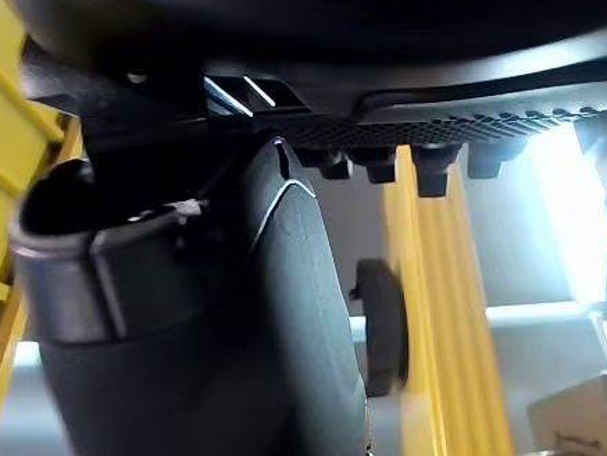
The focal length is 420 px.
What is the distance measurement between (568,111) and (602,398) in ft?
1.734

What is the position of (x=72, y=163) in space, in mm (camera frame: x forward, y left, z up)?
(70, 35, 10)

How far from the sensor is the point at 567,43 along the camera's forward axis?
4.9cm

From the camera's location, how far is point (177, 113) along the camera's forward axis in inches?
2.67

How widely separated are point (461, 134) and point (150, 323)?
6.4 centimetres

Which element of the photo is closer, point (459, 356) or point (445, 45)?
point (445, 45)

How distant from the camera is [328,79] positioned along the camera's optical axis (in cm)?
6.0

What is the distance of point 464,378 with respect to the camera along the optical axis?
275mm

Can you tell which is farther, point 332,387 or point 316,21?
point 332,387

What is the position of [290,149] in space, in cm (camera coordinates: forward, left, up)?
(8.6, 0.2, 1.6)

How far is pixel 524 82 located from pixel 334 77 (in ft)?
0.091

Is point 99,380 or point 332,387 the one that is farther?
point 332,387

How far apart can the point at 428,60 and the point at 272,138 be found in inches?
1.14

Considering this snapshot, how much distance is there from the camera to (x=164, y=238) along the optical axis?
0.164 ft

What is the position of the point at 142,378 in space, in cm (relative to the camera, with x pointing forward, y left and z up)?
(5.5, 1.9, -1.8)

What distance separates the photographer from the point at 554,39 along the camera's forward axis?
4.9 centimetres

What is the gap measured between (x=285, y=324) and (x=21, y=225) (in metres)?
0.036

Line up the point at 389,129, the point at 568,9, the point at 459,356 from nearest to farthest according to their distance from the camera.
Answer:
the point at 568,9
the point at 389,129
the point at 459,356

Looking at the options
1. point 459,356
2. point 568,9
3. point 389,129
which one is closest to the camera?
point 568,9

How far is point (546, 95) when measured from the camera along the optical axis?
0.196 feet

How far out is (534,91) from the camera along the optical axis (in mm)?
59

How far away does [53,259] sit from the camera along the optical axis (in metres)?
0.050
